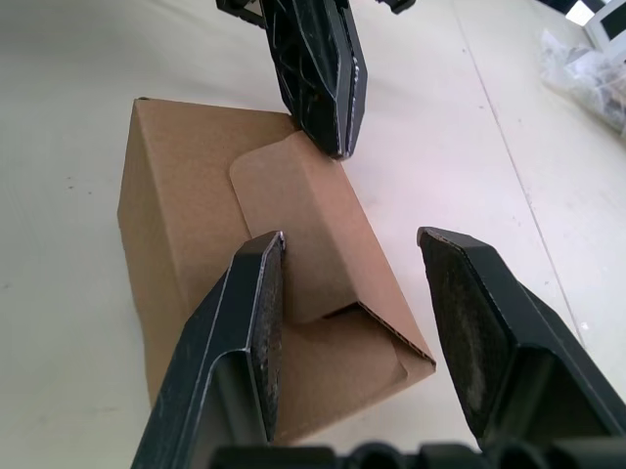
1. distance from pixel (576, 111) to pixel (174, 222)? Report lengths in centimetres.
50.6 centimetres
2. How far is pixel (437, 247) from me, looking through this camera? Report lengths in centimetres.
9.1 centimetres
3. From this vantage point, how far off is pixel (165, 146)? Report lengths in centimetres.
11.1 centimetres
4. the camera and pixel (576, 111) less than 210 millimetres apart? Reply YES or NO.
NO
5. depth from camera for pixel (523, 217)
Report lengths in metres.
0.295 metres
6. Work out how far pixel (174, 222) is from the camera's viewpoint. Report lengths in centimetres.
10.0 centimetres
